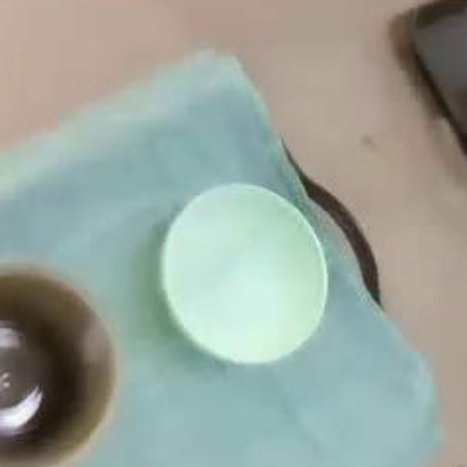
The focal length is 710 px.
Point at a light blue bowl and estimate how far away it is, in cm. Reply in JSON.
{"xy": [243, 256], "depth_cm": 46.1}
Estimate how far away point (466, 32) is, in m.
0.674
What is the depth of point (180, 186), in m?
0.489
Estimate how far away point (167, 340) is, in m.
0.467
